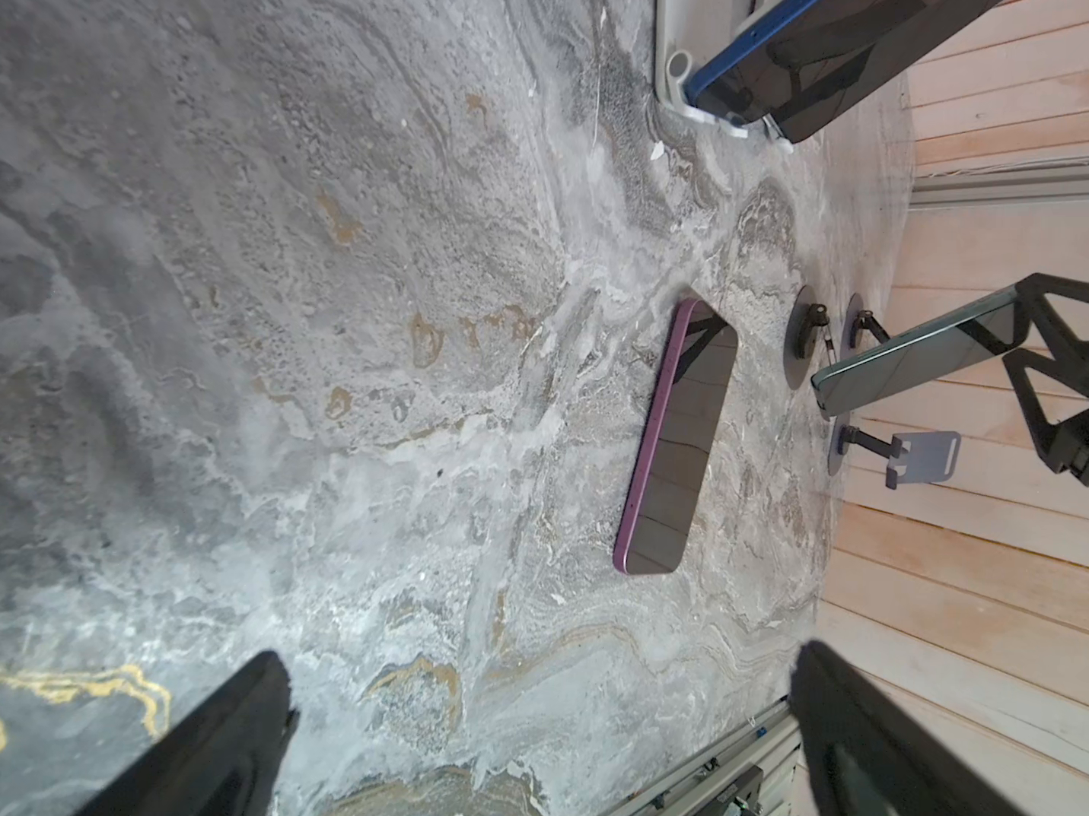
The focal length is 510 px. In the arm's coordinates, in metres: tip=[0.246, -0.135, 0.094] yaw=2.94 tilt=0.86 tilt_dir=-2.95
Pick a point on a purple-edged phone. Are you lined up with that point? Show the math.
Purple-edged phone: at (698, 360)
Going straight down, the gripper lands at: (321, 531)
Gap right in the picture ≈ 0.212 m
Gap up in the picture ≈ 0.028 m
Picture right, in the arm's axes = (cos(yaw), sin(yaw)) = (cos(2.94), sin(2.94)) = (-0.980, 0.200)
Picture up, in the arm's axes = (-sin(yaw), cos(yaw)) = (-0.200, -0.980)
Move = gap right × picture right + gap up × picture up = 0.212 × (-0.980, 0.200) + 0.028 × (-0.200, -0.980) = (-0.213, 0.015) m
Target = tip + move = (0.246, -0.135) + (-0.213, 0.015) = (0.033, -0.120) m
Length of the move = √((-0.213)² + 0.015²) = 0.214 m
Lined up (within 0.02 m)? 0.214 ≥ 0.02, so no
